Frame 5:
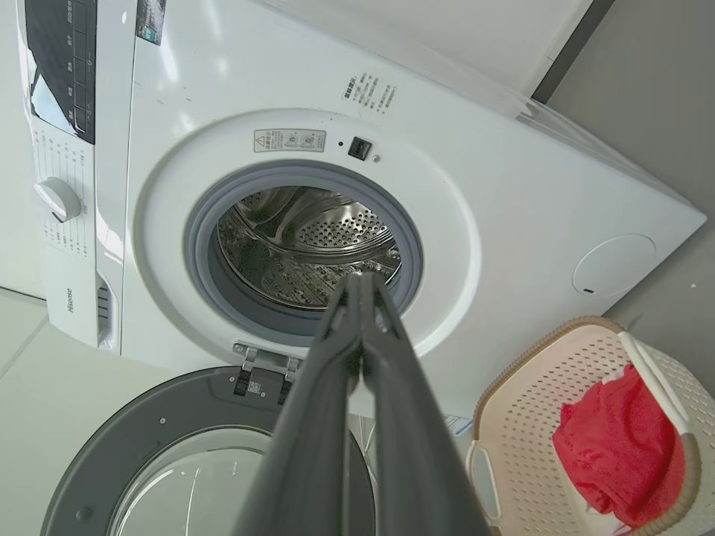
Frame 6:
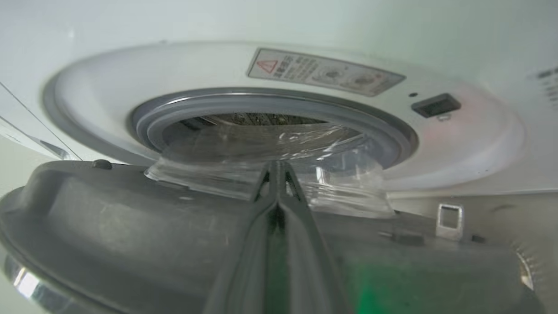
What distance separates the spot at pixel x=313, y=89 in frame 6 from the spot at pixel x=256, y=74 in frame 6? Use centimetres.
about 4.1 centimeters

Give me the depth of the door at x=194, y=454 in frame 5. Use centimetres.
about 54.2 centimeters

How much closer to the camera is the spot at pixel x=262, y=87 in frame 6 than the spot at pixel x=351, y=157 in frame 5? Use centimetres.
27.4 centimeters

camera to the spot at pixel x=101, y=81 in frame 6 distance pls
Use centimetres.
about 15.3 centimeters

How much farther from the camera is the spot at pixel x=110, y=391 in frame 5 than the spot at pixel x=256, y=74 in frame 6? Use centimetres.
101.1 centimeters

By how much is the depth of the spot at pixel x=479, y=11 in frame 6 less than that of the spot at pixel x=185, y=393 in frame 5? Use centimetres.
50.0 centimeters

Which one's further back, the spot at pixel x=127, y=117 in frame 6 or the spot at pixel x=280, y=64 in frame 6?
the spot at pixel x=127, y=117 in frame 6

